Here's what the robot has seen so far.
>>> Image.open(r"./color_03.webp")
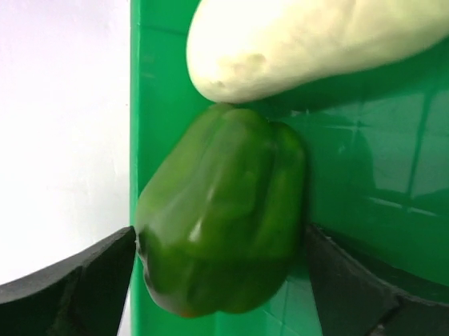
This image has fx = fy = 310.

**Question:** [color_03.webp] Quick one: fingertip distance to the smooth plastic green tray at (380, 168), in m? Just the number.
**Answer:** 0.074

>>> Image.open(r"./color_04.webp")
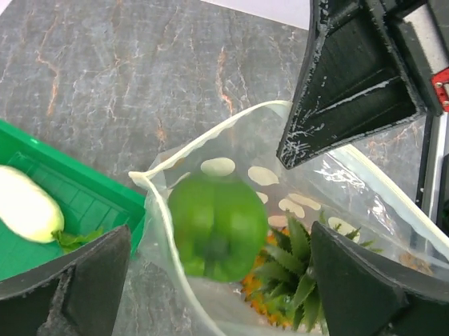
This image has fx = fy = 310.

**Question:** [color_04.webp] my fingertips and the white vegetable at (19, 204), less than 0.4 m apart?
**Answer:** yes

